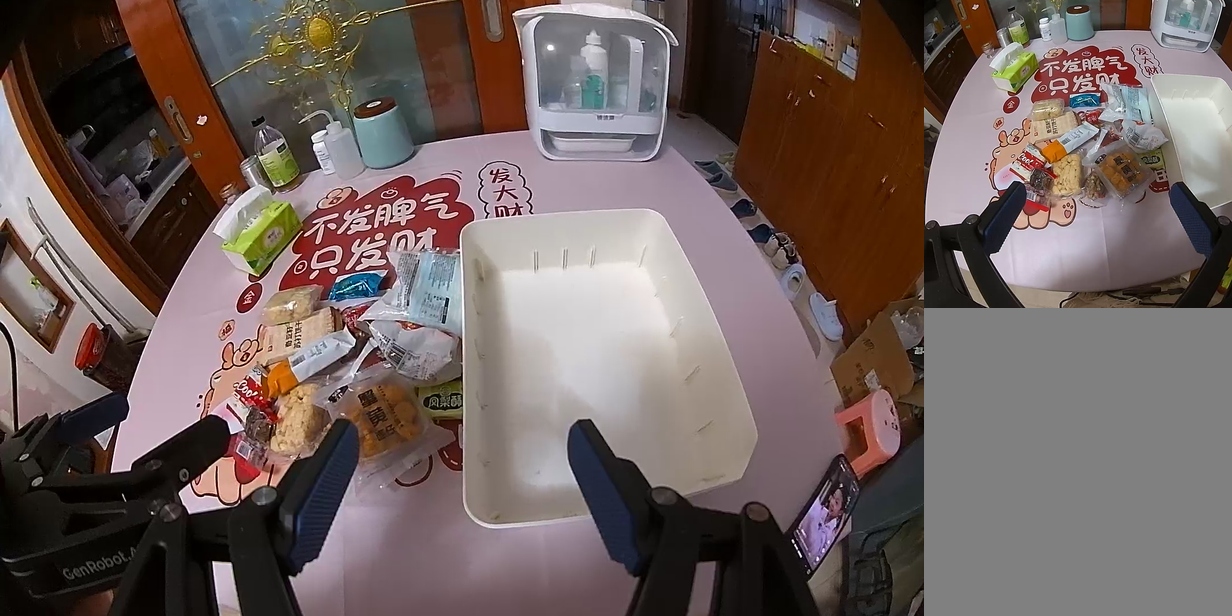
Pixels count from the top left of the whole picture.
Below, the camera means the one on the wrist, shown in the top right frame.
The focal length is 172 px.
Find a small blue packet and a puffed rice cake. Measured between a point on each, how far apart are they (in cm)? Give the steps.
Small blue packet: pixel (1085, 99), depth ≈ 42.8 cm
Puffed rice cake: pixel (1067, 174), depth ≈ 31.9 cm
Gap in the image plane ≈ 16.6 cm
Depth gap = 42.8 − 31.9 = 10.9 cm
Straight-line distance = √(gap in the image plane² + depth gap²) = √(16.6² + 10.9²) = 19.9 cm
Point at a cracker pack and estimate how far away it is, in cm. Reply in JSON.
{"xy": [1053, 128], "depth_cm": 39.3}
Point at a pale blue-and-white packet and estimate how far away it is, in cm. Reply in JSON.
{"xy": [1129, 104], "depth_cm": 39.6}
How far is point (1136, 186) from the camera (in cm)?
29.6
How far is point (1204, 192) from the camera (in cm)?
31.1
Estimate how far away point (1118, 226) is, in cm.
29.3
